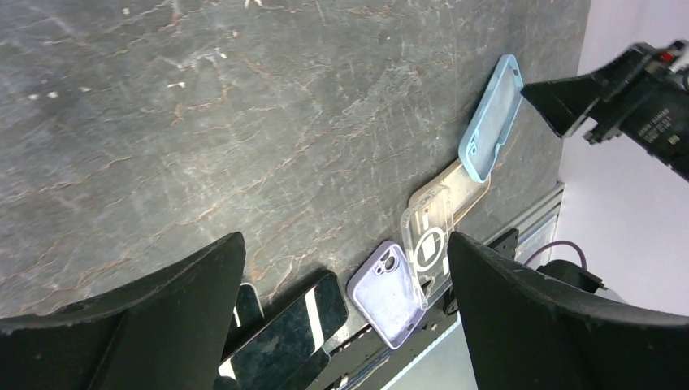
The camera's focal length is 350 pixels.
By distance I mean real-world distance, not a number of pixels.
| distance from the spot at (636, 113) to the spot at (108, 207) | 17 inches |
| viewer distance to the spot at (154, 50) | 8 inches |
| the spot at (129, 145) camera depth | 8 inches |
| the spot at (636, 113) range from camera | 13 inches |
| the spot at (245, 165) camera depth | 10 inches |
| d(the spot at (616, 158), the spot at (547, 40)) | 12 inches |
